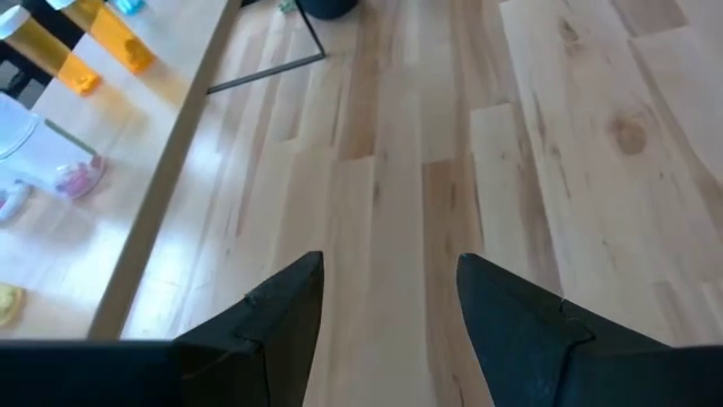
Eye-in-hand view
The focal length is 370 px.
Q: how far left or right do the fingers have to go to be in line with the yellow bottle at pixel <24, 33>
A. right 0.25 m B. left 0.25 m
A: B
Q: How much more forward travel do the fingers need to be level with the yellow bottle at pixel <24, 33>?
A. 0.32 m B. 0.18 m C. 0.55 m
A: B
